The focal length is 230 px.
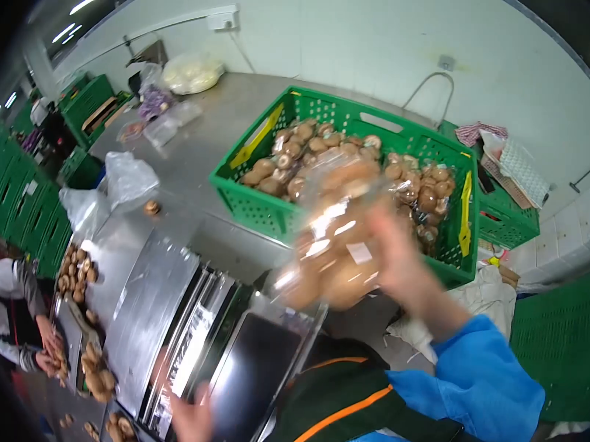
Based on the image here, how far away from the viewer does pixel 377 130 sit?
0.66m

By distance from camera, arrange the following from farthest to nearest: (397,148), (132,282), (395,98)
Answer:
(395,98) > (397,148) > (132,282)

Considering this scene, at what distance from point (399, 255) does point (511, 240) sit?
1.09 meters

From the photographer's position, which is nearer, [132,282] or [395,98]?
[132,282]

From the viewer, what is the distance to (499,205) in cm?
65.2

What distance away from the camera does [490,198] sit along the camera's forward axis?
2.152 ft

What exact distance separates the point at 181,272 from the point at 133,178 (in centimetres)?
55.4

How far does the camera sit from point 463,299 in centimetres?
107.3

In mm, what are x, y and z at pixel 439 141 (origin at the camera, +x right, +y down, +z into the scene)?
(415, -235, 530)

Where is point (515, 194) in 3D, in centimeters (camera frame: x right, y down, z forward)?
(94.9, -11.4, 62.2)

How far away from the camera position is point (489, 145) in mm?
649

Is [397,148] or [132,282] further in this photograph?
[397,148]

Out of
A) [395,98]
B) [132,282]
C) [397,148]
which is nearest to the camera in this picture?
[132,282]

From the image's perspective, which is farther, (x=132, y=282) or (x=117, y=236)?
(x=117, y=236)

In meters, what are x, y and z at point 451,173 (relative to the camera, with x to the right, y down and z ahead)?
(0.480, -0.147, 0.564)

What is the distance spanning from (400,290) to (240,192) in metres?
0.37

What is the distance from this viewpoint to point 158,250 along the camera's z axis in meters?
0.46

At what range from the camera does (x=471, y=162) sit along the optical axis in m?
0.50

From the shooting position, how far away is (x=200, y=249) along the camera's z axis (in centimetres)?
64.4

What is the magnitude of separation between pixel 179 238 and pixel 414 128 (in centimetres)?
78.8

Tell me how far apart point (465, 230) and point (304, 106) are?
0.60 m

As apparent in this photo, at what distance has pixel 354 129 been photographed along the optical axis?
26.16 inches

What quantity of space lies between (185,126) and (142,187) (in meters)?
0.33
